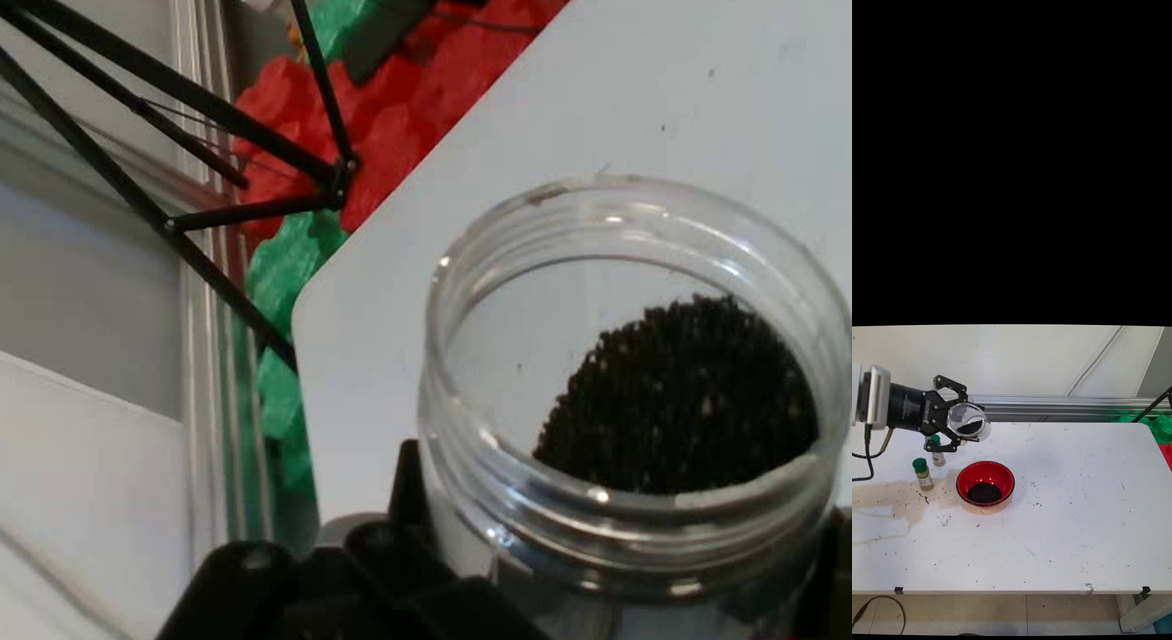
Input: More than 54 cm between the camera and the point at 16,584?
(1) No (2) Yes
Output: 2
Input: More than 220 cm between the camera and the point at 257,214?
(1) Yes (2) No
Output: 2
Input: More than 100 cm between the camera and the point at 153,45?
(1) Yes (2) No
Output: 1
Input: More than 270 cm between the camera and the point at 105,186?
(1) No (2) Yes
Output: 1
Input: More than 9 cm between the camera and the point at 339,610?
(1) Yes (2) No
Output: 1
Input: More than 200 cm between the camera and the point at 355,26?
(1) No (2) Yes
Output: 1
